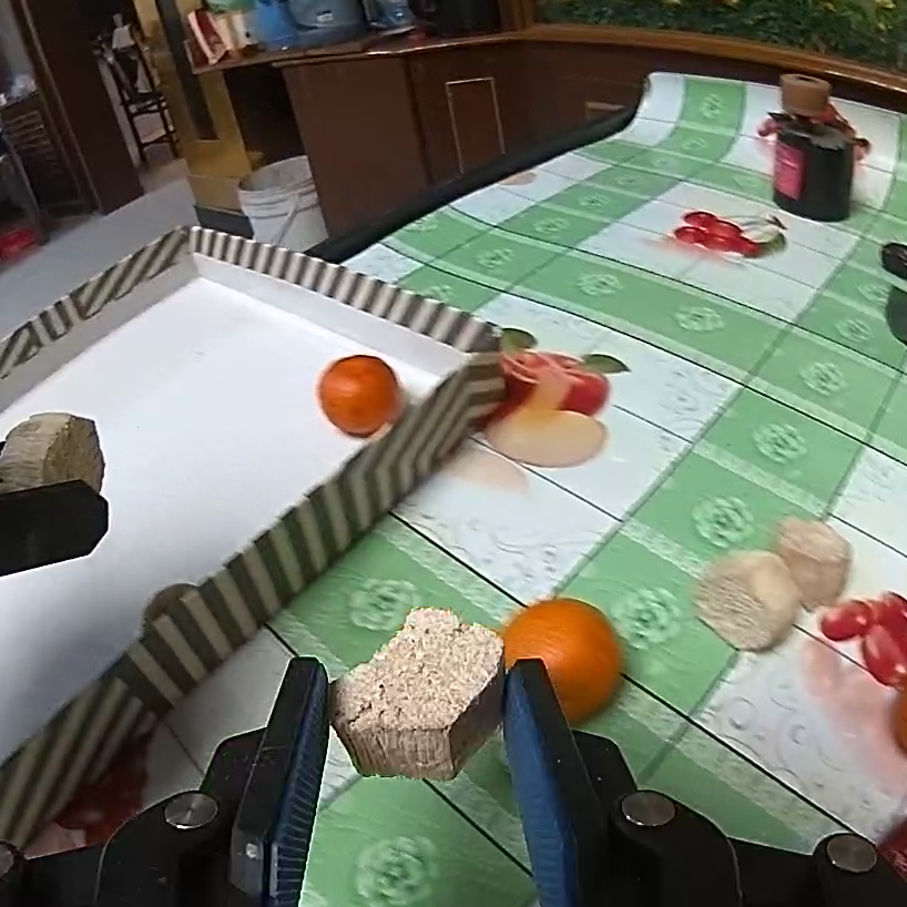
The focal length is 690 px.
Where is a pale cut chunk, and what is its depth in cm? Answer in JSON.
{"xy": [413, 713], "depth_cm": 11.0}
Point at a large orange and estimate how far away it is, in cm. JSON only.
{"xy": [561, 632], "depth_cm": 16.5}
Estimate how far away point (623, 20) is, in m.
1.01
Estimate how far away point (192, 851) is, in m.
0.07
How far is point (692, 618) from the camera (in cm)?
19.3
